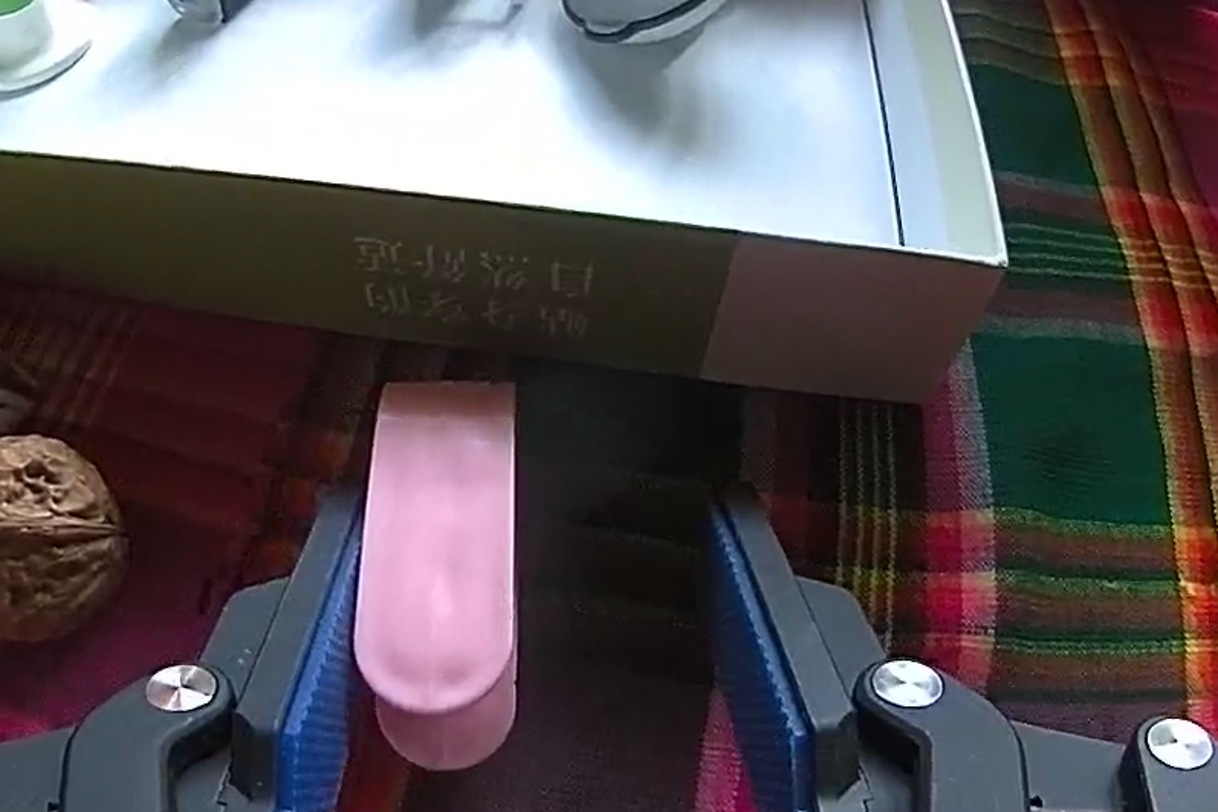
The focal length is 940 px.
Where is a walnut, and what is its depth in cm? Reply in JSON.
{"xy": [23, 552], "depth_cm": 10.6}
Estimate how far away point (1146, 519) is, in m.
0.125
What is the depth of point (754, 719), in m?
0.088
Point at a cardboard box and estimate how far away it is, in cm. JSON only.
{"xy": [822, 83], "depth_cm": 18.7}
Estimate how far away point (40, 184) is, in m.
0.131
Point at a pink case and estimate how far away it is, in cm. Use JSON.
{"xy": [431, 629], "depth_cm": 9.3}
